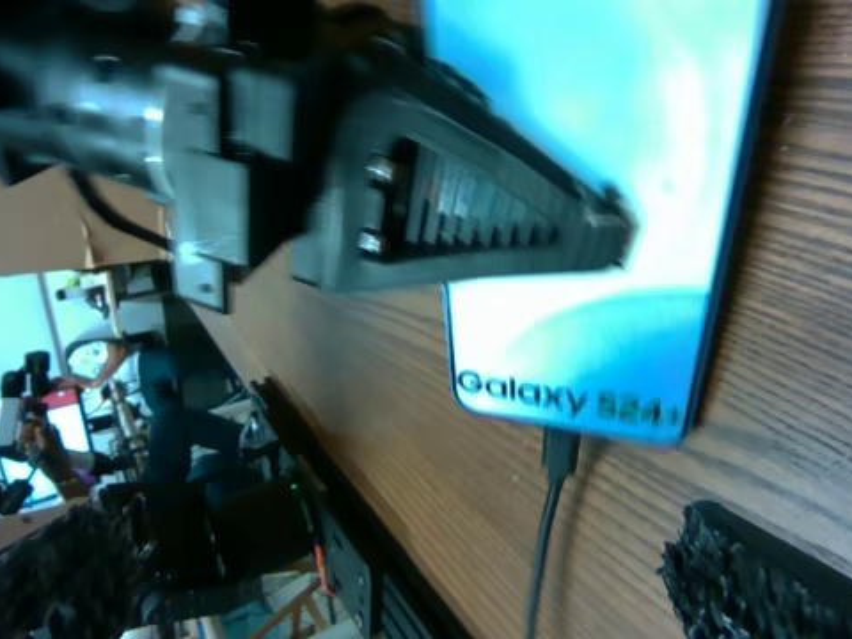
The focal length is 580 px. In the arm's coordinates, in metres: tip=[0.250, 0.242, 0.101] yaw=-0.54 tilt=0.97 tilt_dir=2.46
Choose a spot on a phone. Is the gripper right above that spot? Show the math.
Phone: at (623, 78)
Spot straight below the gripper: (760, 373)
Gap right in the image ~ -0.024 m
Gap up in the image ~ 0.074 m
Image right, in the arm's axes = (cos(yaw), sin(yaw)) = (cos(-0.54), sin(-0.54)) = (0.858, -0.514)
Image up, in the arm's axes = (-sin(yaw), cos(yaw)) = (0.514, 0.858)
Move = gap right * image right + gap up * image up = -0.024 * (0.858, -0.514) + 0.074 * (0.514, 0.858) = (0.017, 0.076) m
New position = tip + move = (0.250, 0.242) + (0.017, 0.076) = (0.267, 0.318) m
Length of the move = sqrt(0.017**2 + 0.076**2) = 0.078 m
Lined up (within 0.02 m)? 0.078 >= 0.02, so no
